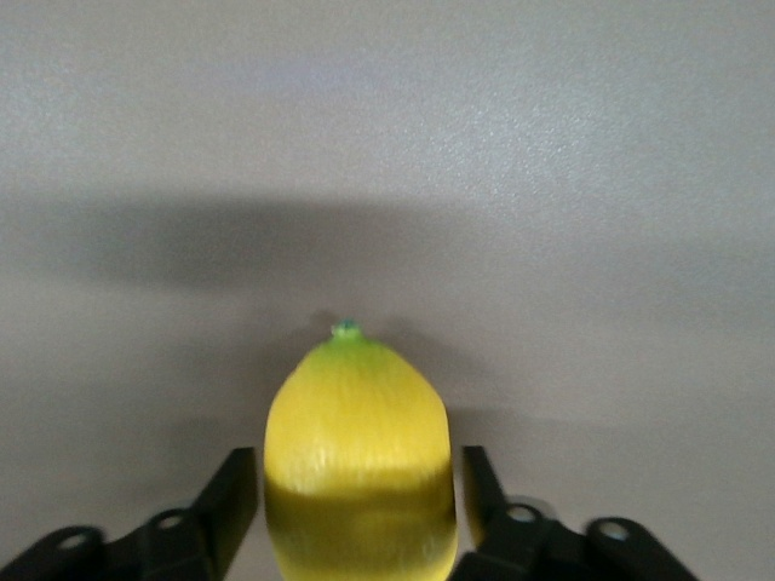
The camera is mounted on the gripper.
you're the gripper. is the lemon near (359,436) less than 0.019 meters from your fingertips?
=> no
